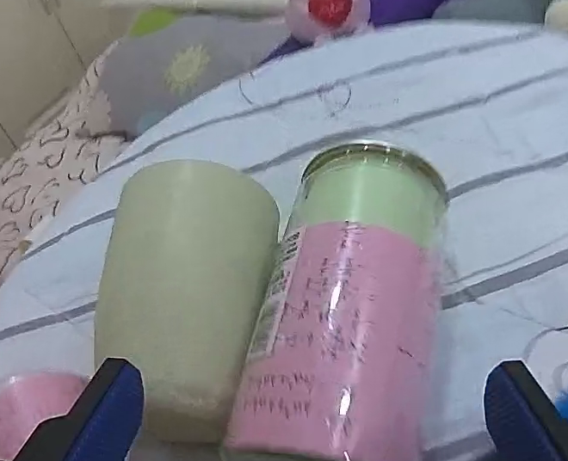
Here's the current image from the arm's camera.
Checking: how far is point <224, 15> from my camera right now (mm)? That's 1165 mm.
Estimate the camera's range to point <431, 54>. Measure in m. Maybe 0.356 m.
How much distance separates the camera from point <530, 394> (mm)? 93 mm or so.
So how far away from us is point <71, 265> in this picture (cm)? That's 31.3 cm.
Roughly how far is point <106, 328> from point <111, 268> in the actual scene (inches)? Roughly 1.0 in.
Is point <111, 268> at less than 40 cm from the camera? yes
